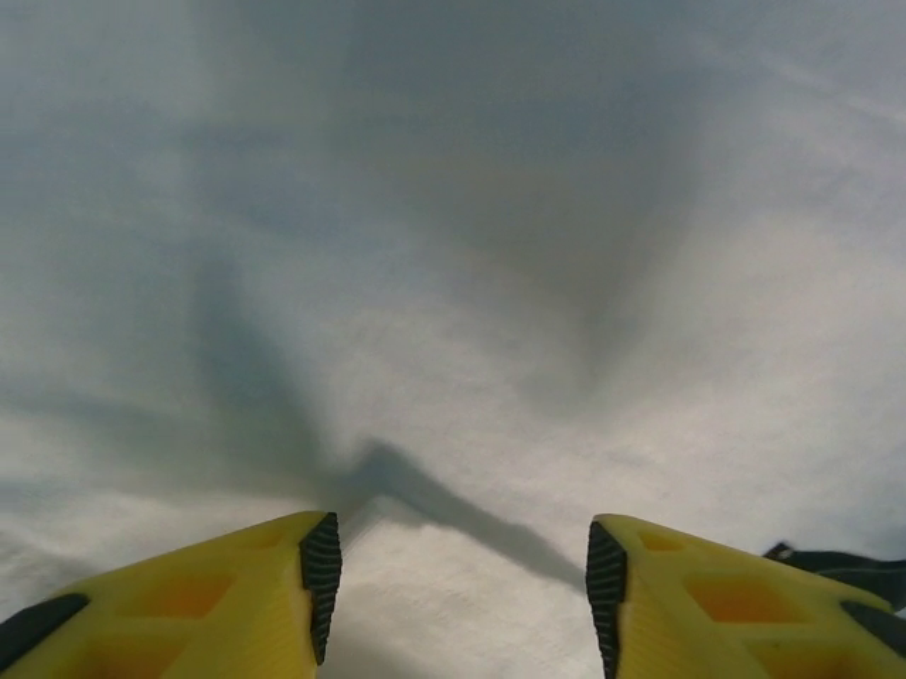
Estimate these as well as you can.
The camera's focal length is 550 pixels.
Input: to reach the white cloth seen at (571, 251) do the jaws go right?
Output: yes
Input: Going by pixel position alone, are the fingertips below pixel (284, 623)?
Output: no
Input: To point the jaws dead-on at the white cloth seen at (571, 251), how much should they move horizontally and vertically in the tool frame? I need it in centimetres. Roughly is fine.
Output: right by 2 cm and up by 4 cm
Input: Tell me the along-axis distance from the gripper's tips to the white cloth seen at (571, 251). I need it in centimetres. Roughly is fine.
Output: 2 cm
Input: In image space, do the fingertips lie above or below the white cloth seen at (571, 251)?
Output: below
